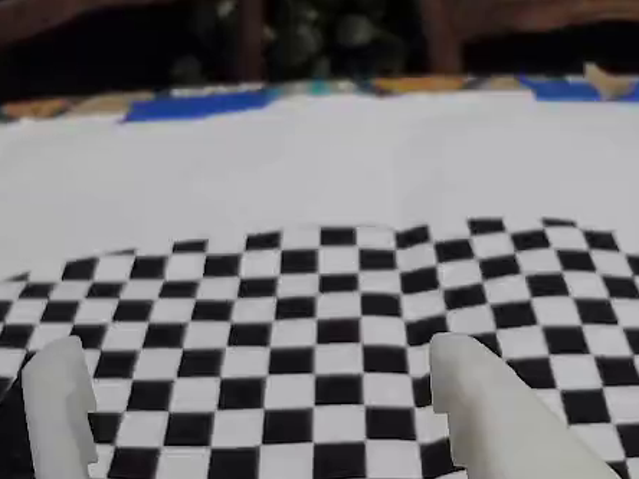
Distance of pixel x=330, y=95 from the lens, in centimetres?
59.8 centimetres
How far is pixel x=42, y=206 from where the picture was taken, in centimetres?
47.2 centimetres
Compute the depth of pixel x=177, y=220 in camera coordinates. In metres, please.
0.447 metres
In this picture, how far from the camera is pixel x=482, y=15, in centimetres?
66.8 centimetres
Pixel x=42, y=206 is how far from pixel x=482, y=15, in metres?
0.416 metres
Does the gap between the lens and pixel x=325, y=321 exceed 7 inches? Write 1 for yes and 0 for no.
1
